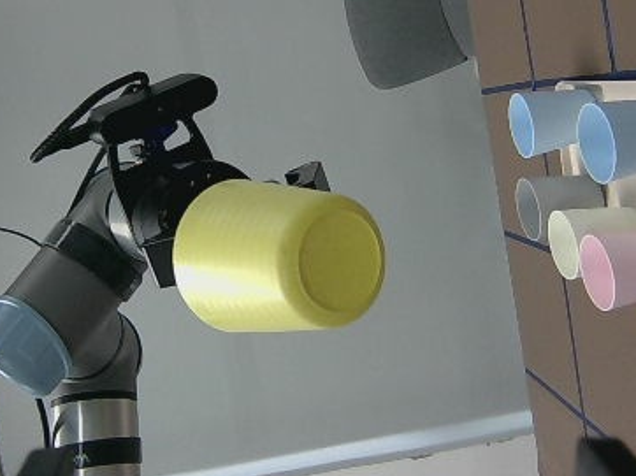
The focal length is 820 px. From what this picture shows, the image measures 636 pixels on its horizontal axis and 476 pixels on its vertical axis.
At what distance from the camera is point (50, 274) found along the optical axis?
0.592 m

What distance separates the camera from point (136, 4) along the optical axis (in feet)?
7.904

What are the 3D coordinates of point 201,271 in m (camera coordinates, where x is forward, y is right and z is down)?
(0.430, -0.061, 0.018)

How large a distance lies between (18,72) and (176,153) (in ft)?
6.849

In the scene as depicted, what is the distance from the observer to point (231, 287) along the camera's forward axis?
406 millimetres

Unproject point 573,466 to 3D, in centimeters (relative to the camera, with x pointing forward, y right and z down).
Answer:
(127.7, 37.8, 33.7)

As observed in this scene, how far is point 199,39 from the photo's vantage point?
2.436m

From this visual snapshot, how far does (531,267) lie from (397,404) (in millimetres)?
1419

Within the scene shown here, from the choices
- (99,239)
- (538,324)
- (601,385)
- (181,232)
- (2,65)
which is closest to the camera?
(181,232)

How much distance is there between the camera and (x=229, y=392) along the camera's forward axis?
258.7cm

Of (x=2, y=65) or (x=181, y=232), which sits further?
(x=2, y=65)

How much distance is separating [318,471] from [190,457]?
0.404 metres

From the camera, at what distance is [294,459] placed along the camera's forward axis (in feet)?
8.624

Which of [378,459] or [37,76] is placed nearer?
[37,76]

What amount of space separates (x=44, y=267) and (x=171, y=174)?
147mm

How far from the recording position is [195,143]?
1.747 ft

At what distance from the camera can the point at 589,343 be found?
44.10 inches

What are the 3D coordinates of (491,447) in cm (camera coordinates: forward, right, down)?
(268.7, 54.1, 65.4)

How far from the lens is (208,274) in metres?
0.422

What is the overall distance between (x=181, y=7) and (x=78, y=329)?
1.989m

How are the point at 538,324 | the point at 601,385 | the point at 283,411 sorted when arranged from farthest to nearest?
the point at 283,411, the point at 538,324, the point at 601,385

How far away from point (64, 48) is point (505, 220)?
1592 mm

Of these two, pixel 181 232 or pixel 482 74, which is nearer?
pixel 181 232
